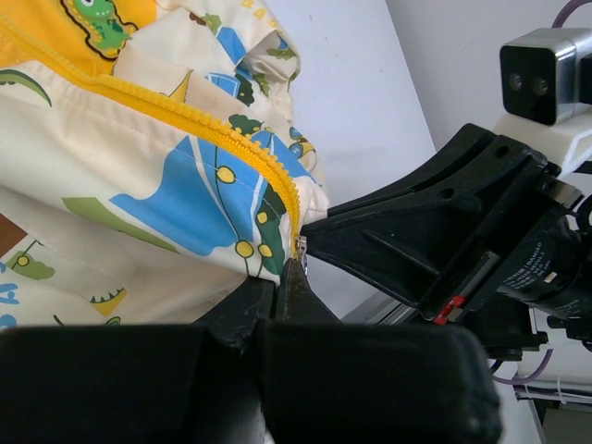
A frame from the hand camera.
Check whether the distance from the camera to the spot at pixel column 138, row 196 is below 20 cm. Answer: yes
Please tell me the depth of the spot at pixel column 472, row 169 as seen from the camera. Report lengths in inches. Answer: 7
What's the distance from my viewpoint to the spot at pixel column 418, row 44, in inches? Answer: 30
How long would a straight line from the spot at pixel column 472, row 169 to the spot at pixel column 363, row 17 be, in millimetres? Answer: 581
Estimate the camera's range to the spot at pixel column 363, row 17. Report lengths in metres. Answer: 0.65
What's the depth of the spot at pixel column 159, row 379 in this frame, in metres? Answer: 0.03
